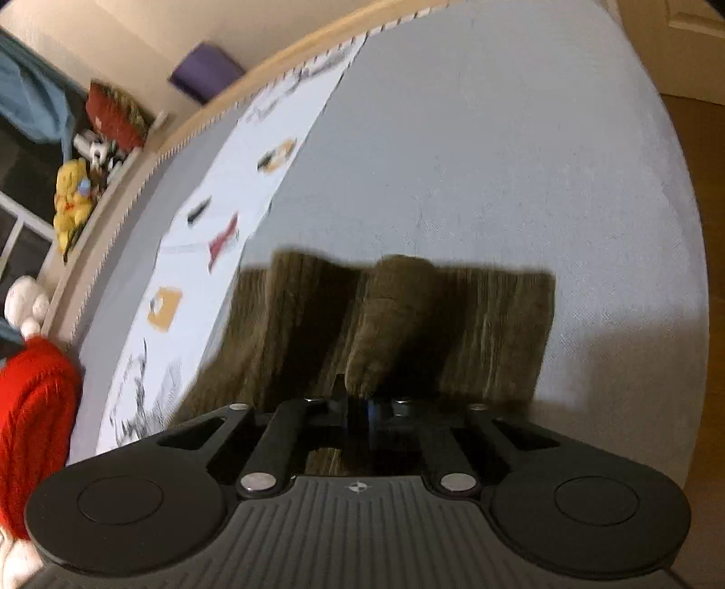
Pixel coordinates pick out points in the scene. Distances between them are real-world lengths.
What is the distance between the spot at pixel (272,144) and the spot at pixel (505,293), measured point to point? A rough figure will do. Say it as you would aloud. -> fifteen inches
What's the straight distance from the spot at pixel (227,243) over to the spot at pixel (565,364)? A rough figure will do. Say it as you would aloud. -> fourteen inches
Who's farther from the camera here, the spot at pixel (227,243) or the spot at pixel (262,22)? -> the spot at pixel (262,22)
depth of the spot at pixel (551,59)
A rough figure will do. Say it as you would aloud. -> eight inches
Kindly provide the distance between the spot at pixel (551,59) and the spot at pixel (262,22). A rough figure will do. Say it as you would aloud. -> forty inches
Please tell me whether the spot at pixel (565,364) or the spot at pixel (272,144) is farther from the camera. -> the spot at pixel (272,144)
